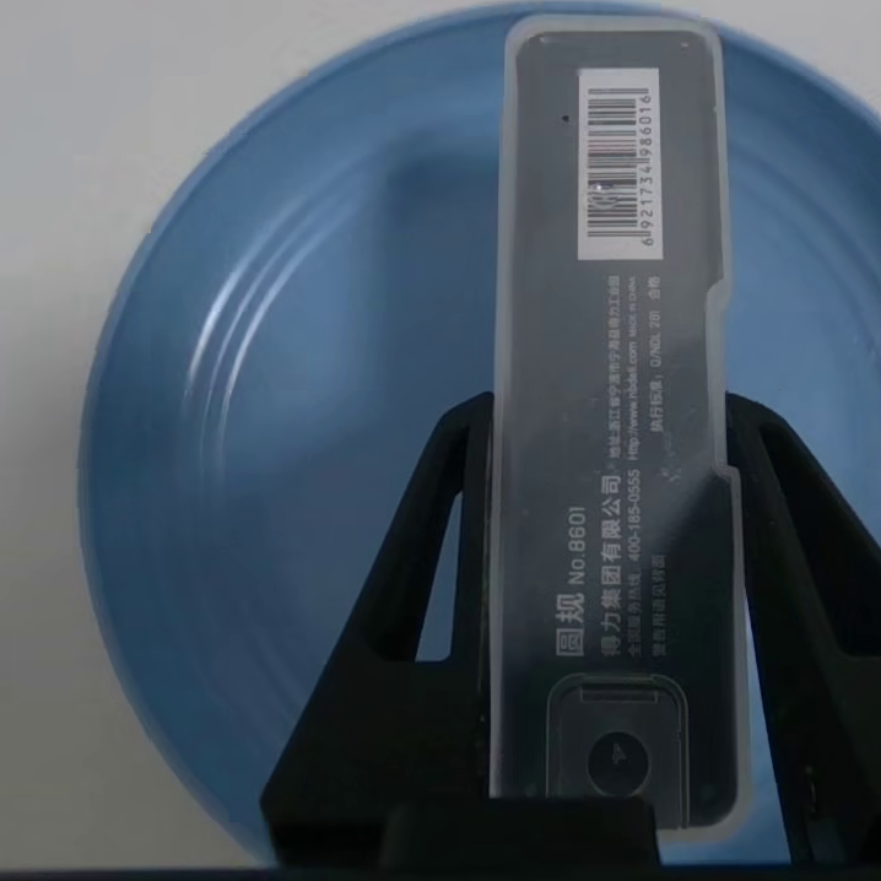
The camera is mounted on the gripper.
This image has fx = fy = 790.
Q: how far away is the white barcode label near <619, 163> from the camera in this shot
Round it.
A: 12 cm, roughly.
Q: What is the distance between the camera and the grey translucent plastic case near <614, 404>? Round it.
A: It's about 11 cm away.
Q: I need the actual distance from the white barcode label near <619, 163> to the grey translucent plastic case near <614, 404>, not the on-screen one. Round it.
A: Around 4 cm.
